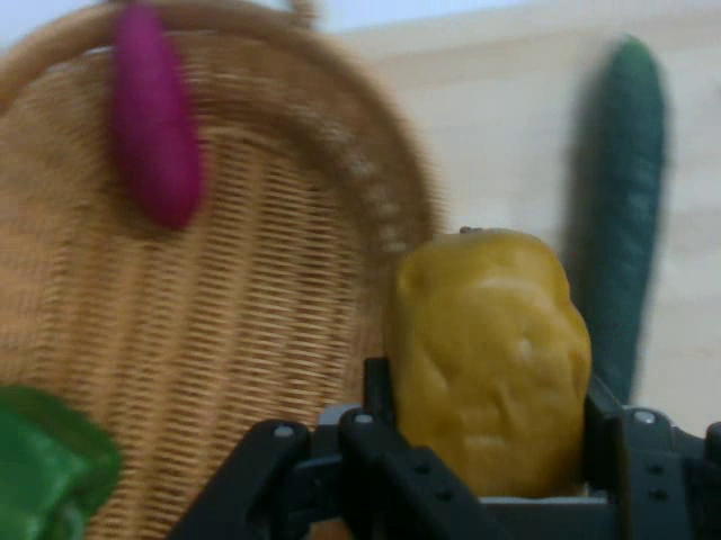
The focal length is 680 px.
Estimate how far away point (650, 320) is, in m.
0.38
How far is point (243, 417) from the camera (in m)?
0.36
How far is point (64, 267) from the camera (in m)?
0.38
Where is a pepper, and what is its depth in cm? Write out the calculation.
Pixel: (489, 345)
Edges: (391, 363), (589, 363)
Apparent size = 589 − 391 = 198 px
Physical size ≈ 4.5 cm
Distance from the camera = focal length × physical size / apparent size = 680 × 4.5 / 198 = 15.5 cm
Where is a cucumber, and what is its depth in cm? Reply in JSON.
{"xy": [632, 137], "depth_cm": 36.6}
